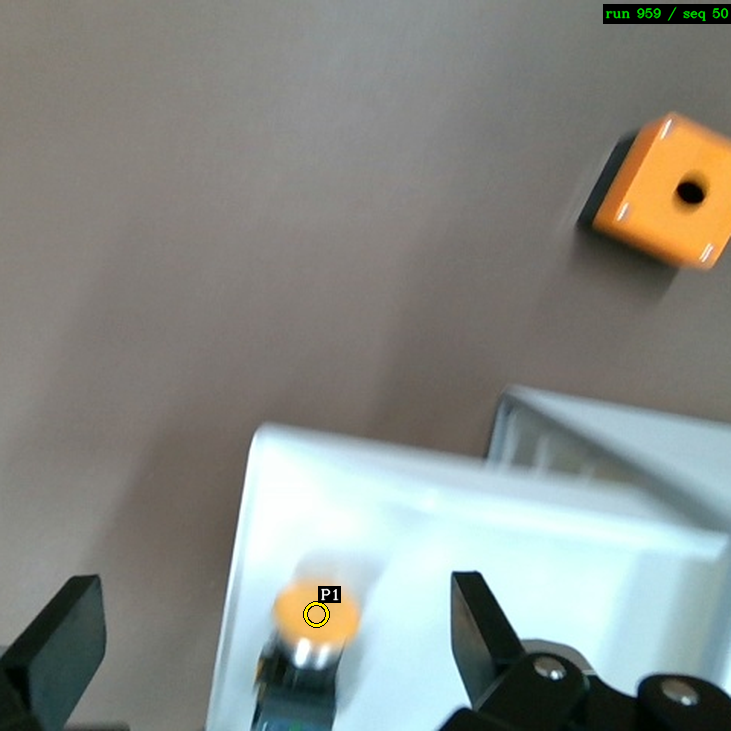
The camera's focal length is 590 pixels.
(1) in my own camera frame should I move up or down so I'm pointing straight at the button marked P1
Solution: down
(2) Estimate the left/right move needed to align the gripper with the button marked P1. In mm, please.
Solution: right 12 mm
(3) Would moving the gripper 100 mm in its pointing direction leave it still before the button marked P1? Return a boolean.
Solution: false
